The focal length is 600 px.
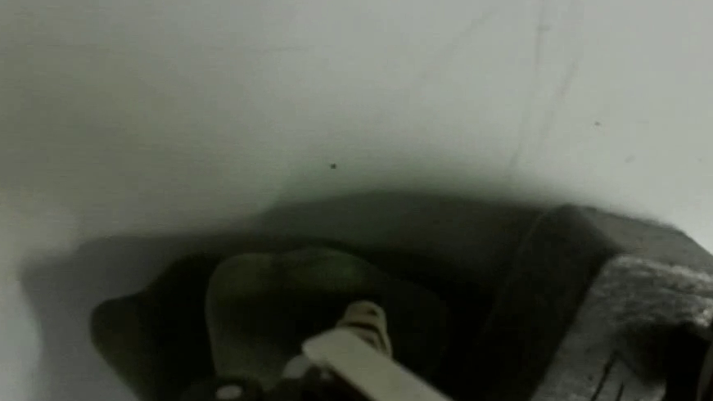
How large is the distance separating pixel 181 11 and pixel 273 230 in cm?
6.6

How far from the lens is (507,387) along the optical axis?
142 mm

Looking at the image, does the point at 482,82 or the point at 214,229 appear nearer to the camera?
the point at 482,82

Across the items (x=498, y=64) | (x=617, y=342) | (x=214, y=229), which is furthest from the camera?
(x=214, y=229)

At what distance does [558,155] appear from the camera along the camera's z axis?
0.160m

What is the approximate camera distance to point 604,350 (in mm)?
130

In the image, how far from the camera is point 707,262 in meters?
0.138

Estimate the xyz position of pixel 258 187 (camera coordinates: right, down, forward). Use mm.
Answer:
(-29, -4, 184)

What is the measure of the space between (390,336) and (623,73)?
8.9 cm

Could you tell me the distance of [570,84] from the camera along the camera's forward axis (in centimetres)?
15.4

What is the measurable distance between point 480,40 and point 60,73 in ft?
0.399

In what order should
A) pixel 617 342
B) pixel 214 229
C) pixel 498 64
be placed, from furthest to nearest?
pixel 214 229, pixel 498 64, pixel 617 342

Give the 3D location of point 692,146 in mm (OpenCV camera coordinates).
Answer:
(88, -14, 151)

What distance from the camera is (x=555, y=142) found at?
0.159m

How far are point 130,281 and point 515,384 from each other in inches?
5.26

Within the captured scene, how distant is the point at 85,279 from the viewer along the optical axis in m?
0.213

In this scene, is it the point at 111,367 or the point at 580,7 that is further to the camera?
the point at 111,367

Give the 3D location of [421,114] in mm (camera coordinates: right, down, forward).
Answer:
(18, -24, 165)

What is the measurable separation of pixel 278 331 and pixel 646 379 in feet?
0.315

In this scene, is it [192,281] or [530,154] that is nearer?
[530,154]

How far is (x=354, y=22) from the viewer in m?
0.161

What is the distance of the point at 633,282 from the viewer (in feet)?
0.413

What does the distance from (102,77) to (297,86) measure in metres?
0.058
